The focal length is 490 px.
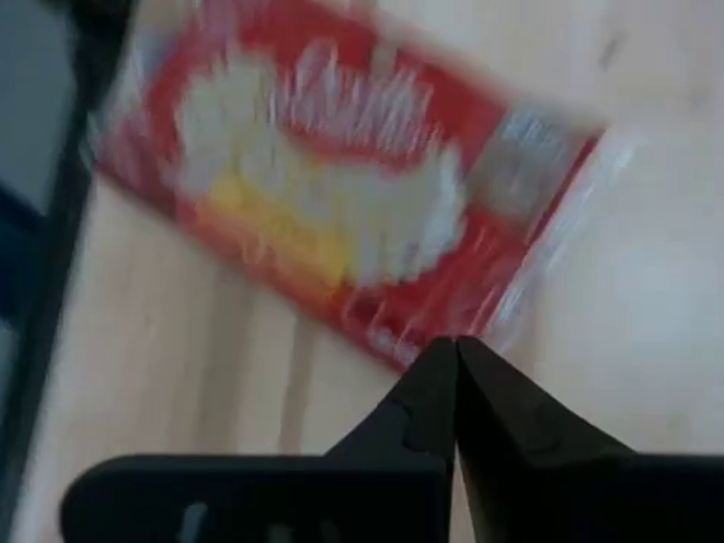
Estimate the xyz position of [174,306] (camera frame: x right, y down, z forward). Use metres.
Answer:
(-0.077, 0.015, 0.208)

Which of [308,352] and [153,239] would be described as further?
[153,239]

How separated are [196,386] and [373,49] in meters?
0.15

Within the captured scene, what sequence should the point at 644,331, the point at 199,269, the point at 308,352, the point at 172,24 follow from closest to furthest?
the point at 644,331 → the point at 308,352 → the point at 199,269 → the point at 172,24

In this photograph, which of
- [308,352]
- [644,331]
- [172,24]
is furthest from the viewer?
[172,24]

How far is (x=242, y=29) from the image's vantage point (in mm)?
212

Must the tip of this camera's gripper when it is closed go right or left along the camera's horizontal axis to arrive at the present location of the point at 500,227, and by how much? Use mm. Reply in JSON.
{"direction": "right", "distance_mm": 28}

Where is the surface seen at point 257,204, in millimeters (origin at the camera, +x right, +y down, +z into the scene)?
(-41, -26, 196)

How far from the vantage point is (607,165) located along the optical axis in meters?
0.17

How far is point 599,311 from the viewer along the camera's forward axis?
0.16 metres

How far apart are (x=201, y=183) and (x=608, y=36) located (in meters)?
0.17

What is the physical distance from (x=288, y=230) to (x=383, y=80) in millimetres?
67

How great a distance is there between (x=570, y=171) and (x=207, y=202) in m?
0.14

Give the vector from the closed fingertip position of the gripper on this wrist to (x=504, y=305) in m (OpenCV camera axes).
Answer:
(0.029, -0.008, 0.060)

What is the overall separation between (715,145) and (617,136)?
3.3 centimetres

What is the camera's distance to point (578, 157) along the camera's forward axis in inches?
6.56

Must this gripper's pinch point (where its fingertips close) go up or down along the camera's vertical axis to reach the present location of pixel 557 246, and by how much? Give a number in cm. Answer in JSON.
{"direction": "up", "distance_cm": 2.9}

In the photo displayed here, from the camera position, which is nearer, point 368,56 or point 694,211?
point 694,211

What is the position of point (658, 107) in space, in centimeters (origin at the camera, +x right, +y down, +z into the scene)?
(10.9, -6.0, 16.9)

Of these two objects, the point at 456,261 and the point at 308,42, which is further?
the point at 308,42

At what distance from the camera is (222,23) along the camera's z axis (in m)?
0.22

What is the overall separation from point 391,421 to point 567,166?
0.14 meters

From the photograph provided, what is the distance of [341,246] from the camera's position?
182 millimetres

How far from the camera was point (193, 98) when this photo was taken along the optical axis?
0.21 m

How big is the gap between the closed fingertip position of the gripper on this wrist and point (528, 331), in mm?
71

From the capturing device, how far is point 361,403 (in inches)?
7.03

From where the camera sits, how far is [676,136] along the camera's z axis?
166 millimetres
